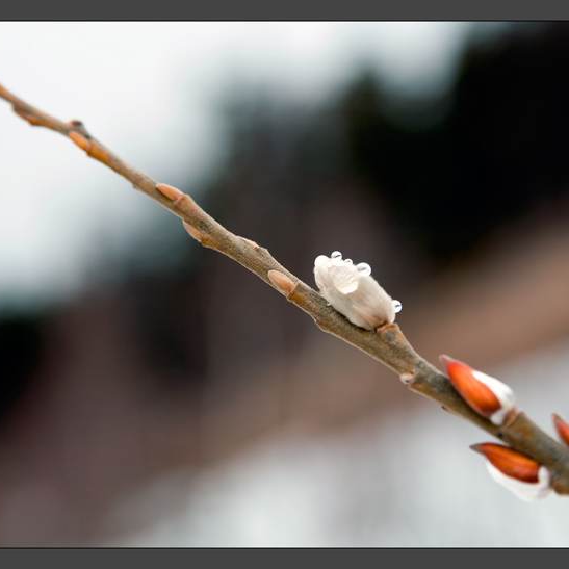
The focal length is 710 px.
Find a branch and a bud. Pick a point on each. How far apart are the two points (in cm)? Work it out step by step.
Branch: at (337, 325), depth ≈ 10.0 cm
Bud: at (354, 291), depth ≈ 9.7 cm
Difference across the image ≈ 0.5 cm
Depth difference = 10.0 - 9.7 = 0.3 cm
Distance = √(difference across the image² + depth difference²) = √(0.5² + 0.3²) = 0.6 cm
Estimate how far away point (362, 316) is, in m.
0.098
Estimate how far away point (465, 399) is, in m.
0.099
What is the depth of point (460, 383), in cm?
9.8
